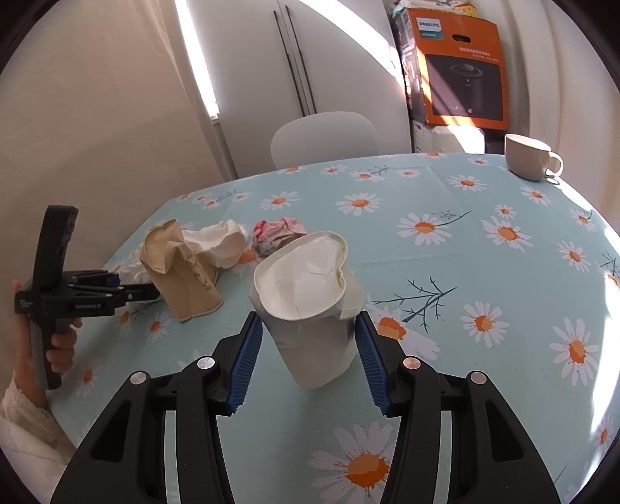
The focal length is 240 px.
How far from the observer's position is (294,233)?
228mm

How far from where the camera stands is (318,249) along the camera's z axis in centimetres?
11.4

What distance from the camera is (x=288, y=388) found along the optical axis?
0.468 ft

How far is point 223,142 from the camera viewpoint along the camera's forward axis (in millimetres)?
1189

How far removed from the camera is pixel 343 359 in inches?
4.98

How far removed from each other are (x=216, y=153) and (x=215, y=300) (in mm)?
1160

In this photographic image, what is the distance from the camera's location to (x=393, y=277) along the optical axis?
0.20 metres

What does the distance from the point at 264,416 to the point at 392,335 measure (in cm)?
10.4

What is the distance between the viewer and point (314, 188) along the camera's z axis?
381mm

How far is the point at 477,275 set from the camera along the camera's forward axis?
6.68 inches

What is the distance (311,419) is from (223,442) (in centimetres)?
6.3

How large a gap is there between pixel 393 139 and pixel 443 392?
1269 millimetres

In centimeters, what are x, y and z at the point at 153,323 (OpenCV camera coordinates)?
(-16.8, 7.2, 22.0)

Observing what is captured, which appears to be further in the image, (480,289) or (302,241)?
(480,289)

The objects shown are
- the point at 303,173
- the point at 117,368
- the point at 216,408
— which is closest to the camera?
the point at 216,408

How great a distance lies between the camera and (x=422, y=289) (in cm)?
17.8

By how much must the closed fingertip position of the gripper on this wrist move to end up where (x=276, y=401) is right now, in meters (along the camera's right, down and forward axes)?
(-0.020, 0.057, 0.008)

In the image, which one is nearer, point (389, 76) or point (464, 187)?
point (464, 187)

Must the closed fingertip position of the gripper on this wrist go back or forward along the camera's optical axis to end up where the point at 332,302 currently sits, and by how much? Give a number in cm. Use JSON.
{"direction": "back", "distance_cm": 3.3}

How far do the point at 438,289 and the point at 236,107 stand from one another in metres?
1.30

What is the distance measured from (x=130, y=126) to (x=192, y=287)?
1.889ft

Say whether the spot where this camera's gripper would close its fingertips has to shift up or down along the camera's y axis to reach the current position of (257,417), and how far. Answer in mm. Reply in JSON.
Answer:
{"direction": "down", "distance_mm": 67}

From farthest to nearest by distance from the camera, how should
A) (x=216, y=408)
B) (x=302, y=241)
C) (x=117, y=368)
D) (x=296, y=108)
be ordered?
(x=296, y=108) → (x=117, y=368) → (x=302, y=241) → (x=216, y=408)

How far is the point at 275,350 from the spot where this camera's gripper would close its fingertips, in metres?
0.06

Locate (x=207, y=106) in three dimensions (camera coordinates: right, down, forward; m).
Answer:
(-0.544, -0.853, 1.051)

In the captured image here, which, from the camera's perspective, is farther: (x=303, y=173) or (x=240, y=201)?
(x=303, y=173)

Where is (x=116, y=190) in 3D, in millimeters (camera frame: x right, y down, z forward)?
(-453, -166, 422)
